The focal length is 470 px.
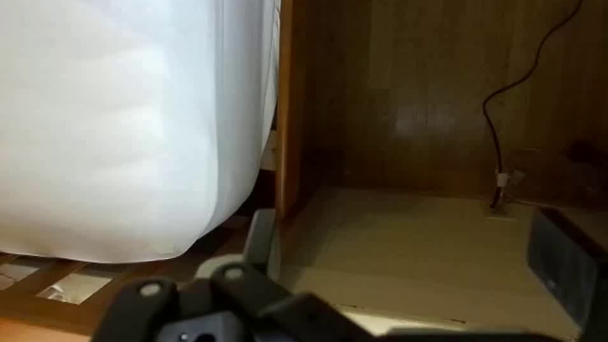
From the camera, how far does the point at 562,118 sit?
1.204 metres

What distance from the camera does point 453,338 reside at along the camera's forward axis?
94 mm

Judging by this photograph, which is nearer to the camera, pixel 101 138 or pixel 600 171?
pixel 101 138

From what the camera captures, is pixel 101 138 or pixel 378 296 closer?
pixel 101 138

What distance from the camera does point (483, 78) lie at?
4.007ft

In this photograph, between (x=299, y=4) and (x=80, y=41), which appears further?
(x=299, y=4)

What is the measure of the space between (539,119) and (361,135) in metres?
0.476

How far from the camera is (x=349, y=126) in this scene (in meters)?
1.355

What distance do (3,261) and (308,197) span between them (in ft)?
2.241

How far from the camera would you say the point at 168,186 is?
53.7 cm

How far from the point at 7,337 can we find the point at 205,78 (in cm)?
34.4

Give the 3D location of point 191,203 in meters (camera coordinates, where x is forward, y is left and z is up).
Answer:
(0.555, 0.131, -0.038)

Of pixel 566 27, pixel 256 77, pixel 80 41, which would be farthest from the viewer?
pixel 566 27

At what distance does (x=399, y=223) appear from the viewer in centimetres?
106.5

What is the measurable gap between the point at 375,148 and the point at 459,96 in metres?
0.272

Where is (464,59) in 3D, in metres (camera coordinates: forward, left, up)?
(1.219, -0.423, 0.293)

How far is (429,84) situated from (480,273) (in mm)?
606

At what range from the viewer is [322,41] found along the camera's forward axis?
1303mm

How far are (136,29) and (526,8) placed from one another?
40.20 inches

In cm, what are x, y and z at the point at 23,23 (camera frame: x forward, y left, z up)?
(50.6, 29.6, 15.7)

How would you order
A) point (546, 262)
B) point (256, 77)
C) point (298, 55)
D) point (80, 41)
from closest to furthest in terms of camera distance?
point (546, 262) → point (80, 41) → point (256, 77) → point (298, 55)

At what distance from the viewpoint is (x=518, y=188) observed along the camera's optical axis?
1275 millimetres

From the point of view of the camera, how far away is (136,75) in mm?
497
